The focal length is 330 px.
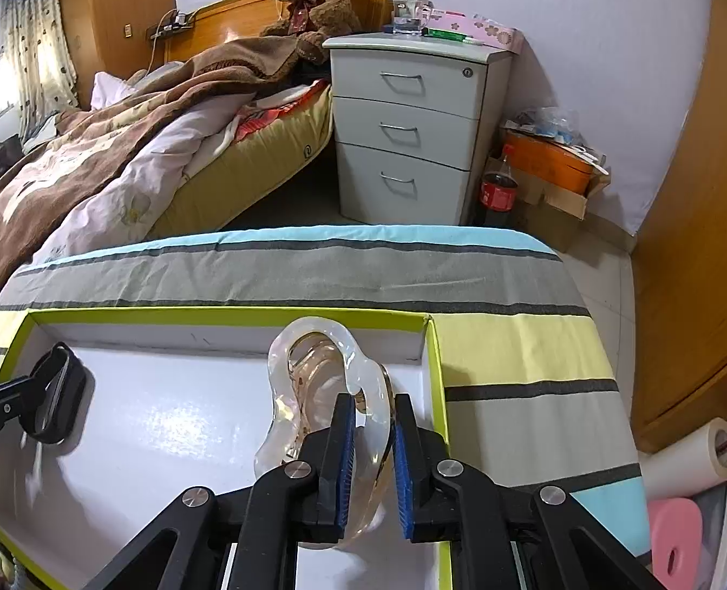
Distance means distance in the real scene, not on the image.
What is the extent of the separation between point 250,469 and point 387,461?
0.211 ft

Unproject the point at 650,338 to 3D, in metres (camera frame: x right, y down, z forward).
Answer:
(0.748, 0.094, 0.625)

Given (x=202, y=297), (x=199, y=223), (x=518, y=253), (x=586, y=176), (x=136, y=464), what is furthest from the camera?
(x=586, y=176)

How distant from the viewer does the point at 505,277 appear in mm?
197

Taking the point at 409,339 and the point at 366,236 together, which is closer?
the point at 409,339

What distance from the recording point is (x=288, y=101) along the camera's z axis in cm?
75.0

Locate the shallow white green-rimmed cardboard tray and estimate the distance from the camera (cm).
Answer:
[221,313], 14.4 cm

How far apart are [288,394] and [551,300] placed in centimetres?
16.4

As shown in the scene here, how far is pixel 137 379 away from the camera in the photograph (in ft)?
0.492

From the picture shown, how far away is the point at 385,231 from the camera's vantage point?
226mm

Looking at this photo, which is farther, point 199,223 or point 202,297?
point 199,223

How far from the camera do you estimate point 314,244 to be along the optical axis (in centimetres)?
21.7

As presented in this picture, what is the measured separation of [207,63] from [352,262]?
989mm

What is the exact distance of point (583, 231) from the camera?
1.043m

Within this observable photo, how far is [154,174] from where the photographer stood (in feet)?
1.556

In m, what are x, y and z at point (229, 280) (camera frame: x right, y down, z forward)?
(-0.085, -0.010, 0.199)

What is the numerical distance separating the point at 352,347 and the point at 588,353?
0.138 meters

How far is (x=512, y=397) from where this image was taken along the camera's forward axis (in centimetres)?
14.5
